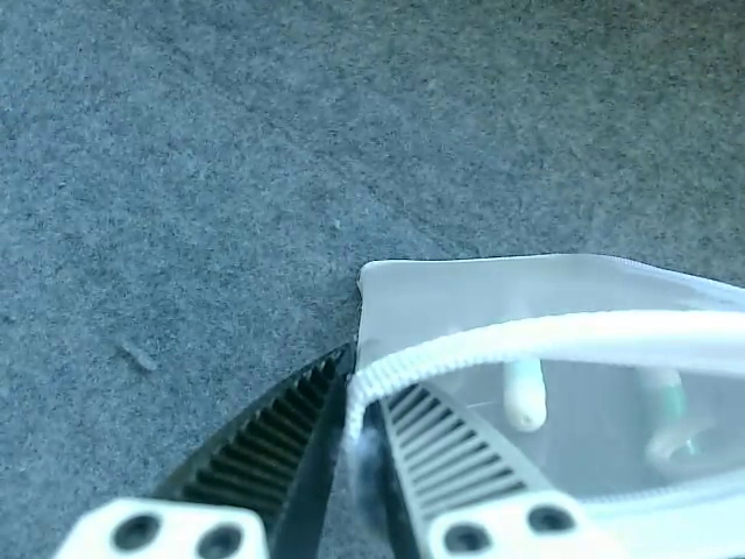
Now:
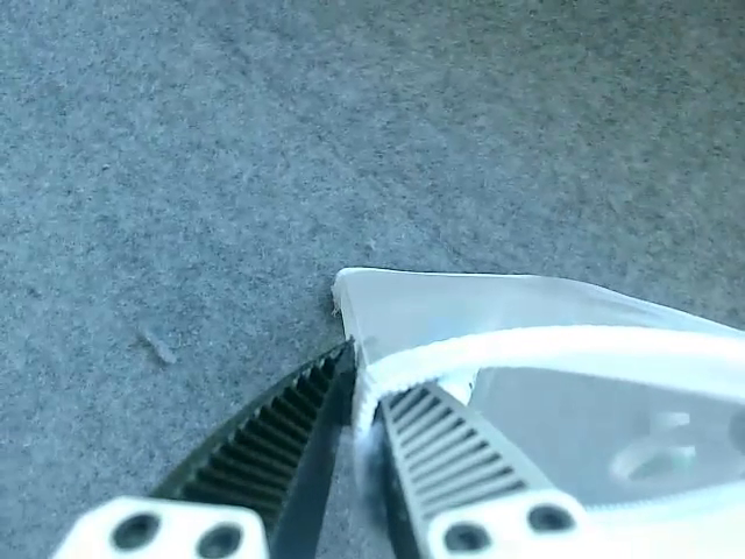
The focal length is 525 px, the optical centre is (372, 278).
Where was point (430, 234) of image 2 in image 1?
[393, 206]
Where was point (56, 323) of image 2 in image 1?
[34, 346]
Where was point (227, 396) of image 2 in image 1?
[212, 395]
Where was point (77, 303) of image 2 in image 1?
[52, 323]
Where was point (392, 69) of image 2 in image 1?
[335, 45]
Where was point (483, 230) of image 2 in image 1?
[447, 195]
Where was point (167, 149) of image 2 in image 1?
[120, 158]
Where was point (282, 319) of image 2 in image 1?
[257, 311]
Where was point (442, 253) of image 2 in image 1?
[408, 223]
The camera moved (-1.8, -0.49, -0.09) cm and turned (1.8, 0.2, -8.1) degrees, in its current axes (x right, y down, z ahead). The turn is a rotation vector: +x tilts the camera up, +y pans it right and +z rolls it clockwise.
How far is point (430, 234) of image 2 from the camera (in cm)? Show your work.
In image 1: (393, 206)
Lens distortion: small
Corrected for the turn = (393, 206) rotated by (-1.8, -0.2, 8.1) degrees = (400, 226)
Shift in x = 400 - 430 = -30 px
Pixels from centre = 400 - 372 = 28 px
Depth = (focal length * move right - pixels from centre * move ahead) / shift = (525 * (-1.8) - 28 * (-0.09)) / (-30) = (-945 - (-2.52)) / (-30) = -942.48 / (-30) = 31.4 cm
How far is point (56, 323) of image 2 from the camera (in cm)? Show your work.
In image 1: (34, 346)
Lens distortion: small
Corrected for the turn = (34, 346) rotated by (-1.8, -0.2, 8.1) degrees = (23, 314)
Shift in x = 23 - 56 = -33 px
Pixels from centre = 23 - 372 = -349 px
Depth = (focal length * move right - pixels from centre * move ahead) / shift = (525 * (-1.8) - (-349) * (-0.09)) / (-33) = (-945 - 31.41) / (-33) = -976.41 / (-33) = 29.6 cm
